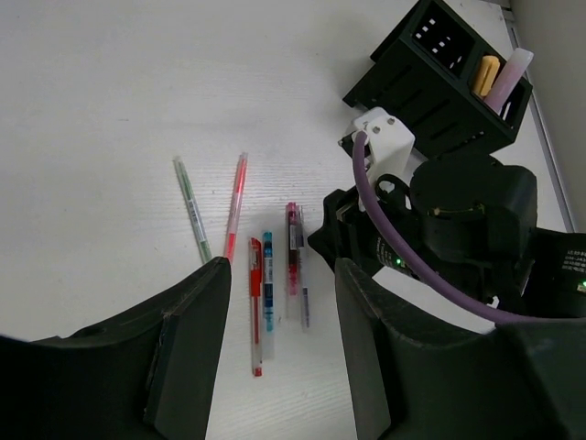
Find the depth of the spot at pixel (241,92). (Unit: millimetres) Spell it out. Answer: Four hundred forty-seven millimetres
How far away from the viewer does the spot at pixel (83,226) sit? (Unit: millimetres) Spell it out. Answer: Three hundred fifty-one millimetres
depth of the spot at pixel (324,399)
(Unit: millimetres) Spell it out. Answer: Four hundred five millimetres
Which object lies further away from the lens, the spot at pixel (116,142) or the spot at pixel (553,204)? Answer: The spot at pixel (553,204)
From this vantage point, how far off is the spot at pixel (361,133)? (Unit: millimetres) Spell it out. Answer: Two hundred seventy-six millimetres
